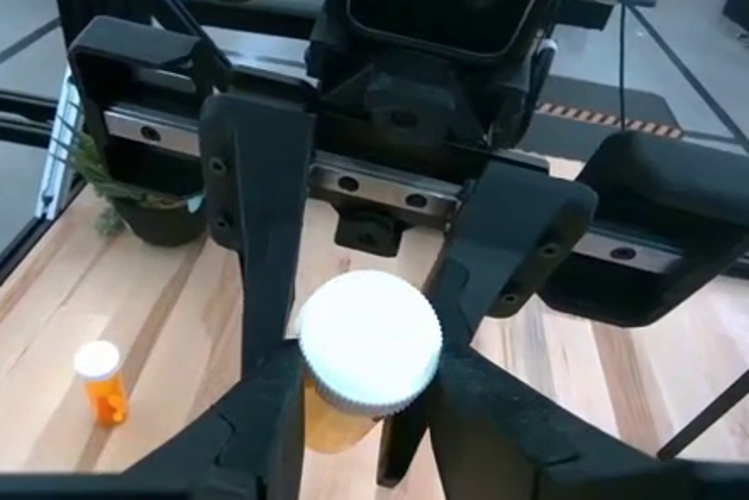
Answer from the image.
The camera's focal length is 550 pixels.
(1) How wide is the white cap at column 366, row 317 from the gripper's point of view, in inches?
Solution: Roughly 1 in
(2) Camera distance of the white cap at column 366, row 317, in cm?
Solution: Roughly 10 cm
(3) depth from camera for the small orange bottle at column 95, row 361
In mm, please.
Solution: Roughly 330 mm
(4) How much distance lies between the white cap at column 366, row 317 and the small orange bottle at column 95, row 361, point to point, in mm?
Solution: Roughly 272 mm
